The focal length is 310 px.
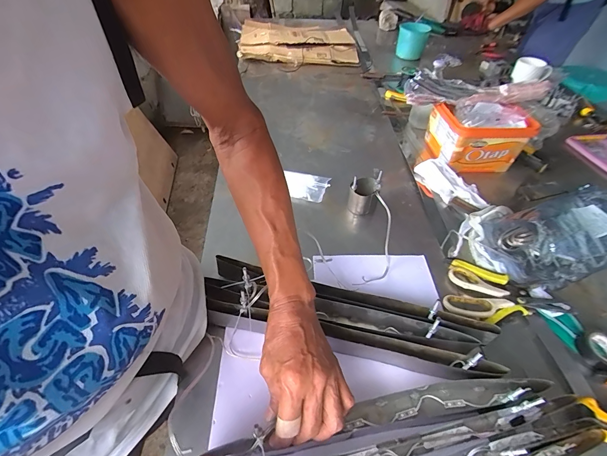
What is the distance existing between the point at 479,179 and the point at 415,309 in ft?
1.494

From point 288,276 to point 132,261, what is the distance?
0.158m

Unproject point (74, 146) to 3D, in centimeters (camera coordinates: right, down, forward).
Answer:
(-15.4, -5.5, 21.0)

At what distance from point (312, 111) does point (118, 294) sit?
875 mm

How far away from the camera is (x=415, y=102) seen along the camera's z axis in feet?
2.569

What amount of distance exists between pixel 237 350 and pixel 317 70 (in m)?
1.149

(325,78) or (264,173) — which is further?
(325,78)

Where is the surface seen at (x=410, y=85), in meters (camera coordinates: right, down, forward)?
(0.264, -0.351, 0.769)

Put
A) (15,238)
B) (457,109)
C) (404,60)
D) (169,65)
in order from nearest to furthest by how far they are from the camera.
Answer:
(15,238), (169,65), (457,109), (404,60)

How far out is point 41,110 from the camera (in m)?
0.183

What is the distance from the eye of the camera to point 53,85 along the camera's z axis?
0.183 m

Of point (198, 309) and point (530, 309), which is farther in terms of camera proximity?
point (530, 309)

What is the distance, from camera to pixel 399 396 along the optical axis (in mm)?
402

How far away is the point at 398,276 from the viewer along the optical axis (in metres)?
0.528

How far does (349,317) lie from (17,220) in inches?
15.70

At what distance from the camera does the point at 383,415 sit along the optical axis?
0.383m

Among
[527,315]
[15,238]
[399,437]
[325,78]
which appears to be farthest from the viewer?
[325,78]

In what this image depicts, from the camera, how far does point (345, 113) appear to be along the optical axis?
99.8 centimetres

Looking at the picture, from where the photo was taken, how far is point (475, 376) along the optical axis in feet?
1.289

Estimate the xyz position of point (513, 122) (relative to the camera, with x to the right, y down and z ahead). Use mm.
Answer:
(481, -240, 713)

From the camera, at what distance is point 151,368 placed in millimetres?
339

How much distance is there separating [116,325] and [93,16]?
0.219m

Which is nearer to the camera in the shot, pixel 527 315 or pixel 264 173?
pixel 264 173
